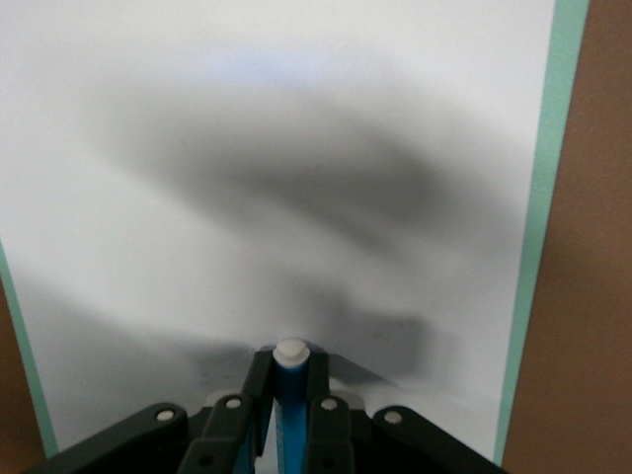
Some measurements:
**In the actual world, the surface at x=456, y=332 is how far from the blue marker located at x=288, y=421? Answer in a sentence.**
It comes to 76 mm.

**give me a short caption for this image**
Gripper over a taped-down white sheet

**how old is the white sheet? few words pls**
Can't tell from a photo

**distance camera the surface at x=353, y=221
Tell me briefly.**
Maybe 144 mm.

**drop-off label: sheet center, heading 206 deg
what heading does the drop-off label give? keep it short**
206 deg

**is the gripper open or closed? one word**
Closed

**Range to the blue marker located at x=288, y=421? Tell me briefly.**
Somewhere near 152 mm.

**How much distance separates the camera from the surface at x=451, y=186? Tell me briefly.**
Estimated at 138 mm.

